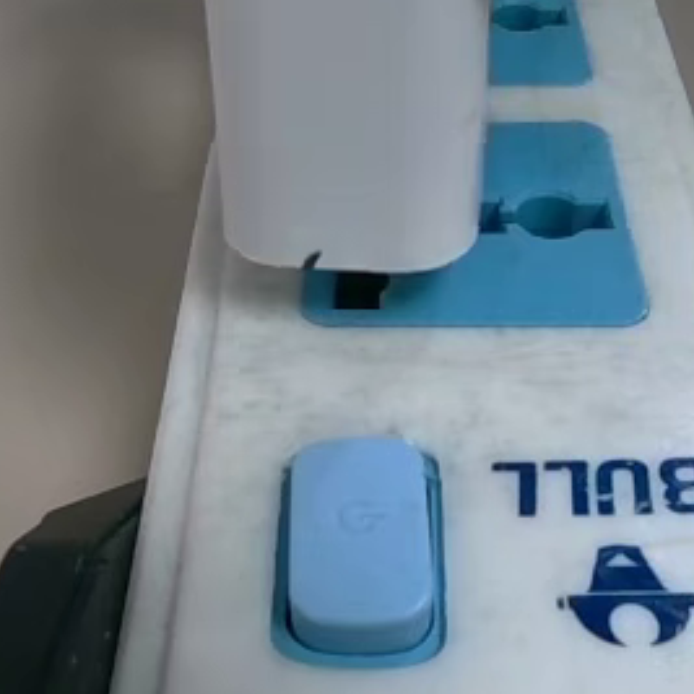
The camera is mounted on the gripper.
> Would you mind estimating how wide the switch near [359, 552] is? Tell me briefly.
That'd be about 11 mm.
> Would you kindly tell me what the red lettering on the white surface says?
The lettering is actually dark blue rather than red, and it reads "BULL", appearing upside down.
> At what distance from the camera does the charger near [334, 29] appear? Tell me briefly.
74 mm.
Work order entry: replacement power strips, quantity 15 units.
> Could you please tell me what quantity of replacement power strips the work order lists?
The work order lists 15 units.
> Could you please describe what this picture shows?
It shows a close-up of a white power strip with blue socket panels, a blue switch and dark blue branding, with a white plug-in device over one of the sockets and a dark object at the lower left.
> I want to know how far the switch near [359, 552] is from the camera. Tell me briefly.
77 mm.
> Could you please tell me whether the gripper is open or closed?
I can't tell whether the gripper is open or closed, because its jaws aren't clearly visible in this photo.
